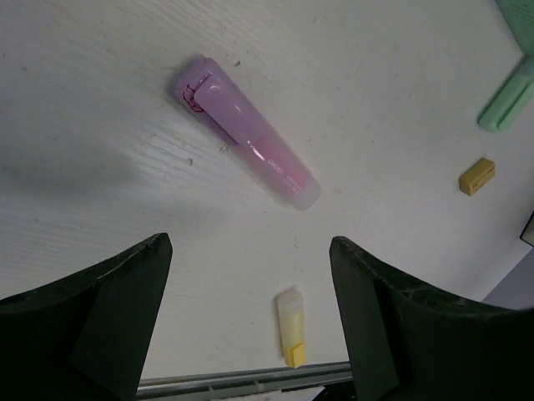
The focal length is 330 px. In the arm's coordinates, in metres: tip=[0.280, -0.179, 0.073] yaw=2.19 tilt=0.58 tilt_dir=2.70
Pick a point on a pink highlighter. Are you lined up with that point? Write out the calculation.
Pink highlighter: at (206, 91)
Spot straight below the gripper: (204, 184)
Offset right in the image ≈ 0.000 m
Offset up in the image ≈ 0.058 m
Image right, in the arm's axes = (cos(yaw), sin(yaw)) = (cos(2.19), sin(2.19)) = (-0.580, 0.814)
Image up, in the arm's axes = (-sin(yaw), cos(yaw)) = (-0.814, -0.580)
Move = offset right × image right + offset up × image up = 0.000 × (-0.580, 0.814) + 0.058 × (-0.814, -0.580) = (-0.047, -0.034) m
New position = tip + move = (0.280, -0.179) + (-0.047, -0.034) = (0.233, -0.213) m
Length of the move = √((-0.047)² + (-0.034)²) = 0.058 m
Lined up (within 0.02 m)? 0.058 ≥ 0.02, so no
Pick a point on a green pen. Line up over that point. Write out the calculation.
Green pen: at (516, 93)
Spot straight below the gripper: (204, 184)
Offset right in the image ≈ 0.258 m
Offset up in the image ≈ 0.021 m
Image right, in the arm's axes = (cos(yaw), sin(yaw)) = (cos(2.19), sin(2.19)) = (-0.580, 0.814)
Image up, in the arm's axes = (-sin(yaw), cos(yaw)) = (-0.814, -0.580)
Move = offset right × image right + offset up × image up = 0.258 × (-0.580, 0.814) + 0.021 × (-0.814, -0.580) = (-0.167, 0.198) m
New position = tip + move = (0.280, -0.179) + (-0.167, 0.198) = (0.113, 0.019) m
Length of the move = √((-0.167)² + 0.198²) = 0.259 m
Already lined up (within 0.02 m)? 0.259 ≥ 0.02, so no
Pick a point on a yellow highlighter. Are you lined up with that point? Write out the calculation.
Yellow highlighter: at (289, 304)
Spot straight below the gripper: (204, 184)
Offset right in the image ≈ 0.061 m
Offset up in the image ≈ -0.138 m
Image right, in the arm's axes = (cos(yaw), sin(yaw)) = (cos(2.19), sin(2.19)) = (-0.580, 0.814)
Image up, in the arm's axes = (-sin(yaw), cos(yaw)) = (-0.814, -0.580)
Move = offset right × image right + offset up × image up = 0.061 × (-0.580, 0.814) + (-0.138) × (-0.814, -0.580) = (0.077, 0.130) m
New position = tip + move = (0.280, -0.179) + (0.077, 0.130) = (0.357, -0.049) m
Length of the move = √(0.077² + 0.130²) = 0.151 m
Lined up (within 0.02 m)? 0.151 ≥ 0.02, so no
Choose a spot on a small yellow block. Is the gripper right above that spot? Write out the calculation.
Small yellow block: at (481, 173)
Spot straight below the gripper: (204, 184)
Offset right in the image ≈ 0.267 m
Offset up in the image ≈ -0.056 m, after correcting for the viewing angle (in raw pixels, the point is above the landing spot)
Image right, in the arm's axes = (cos(yaw), sin(yaw)) = (cos(2.19), sin(2.19)) = (-0.580, 0.814)
Image up, in the arm's axes = (-sin(yaw), cos(yaw)) = (-0.814, -0.580)
Move = offset right × image right + offset up × image up = 0.267 × (-0.580, 0.814) + (-0.056) × (-0.814, -0.580) = (-0.109, 0.250) m
New position = tip + move = (0.280, -0.179) + (-0.109, 0.250) = (0.171, 0.071) m
Length of the move = √((-0.109)² + 0.250²) = 0.273 m
Lined up (within 0.02 m)? 0.273 ≥ 0.02, so no
